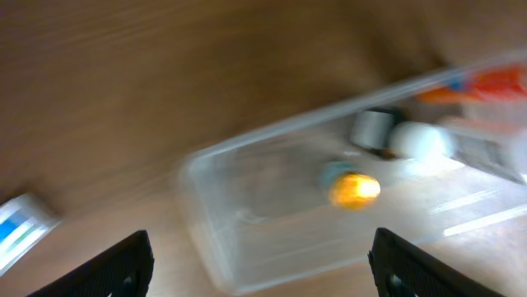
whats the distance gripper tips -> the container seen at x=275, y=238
9.9 inches

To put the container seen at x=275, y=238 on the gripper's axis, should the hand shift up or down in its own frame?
down

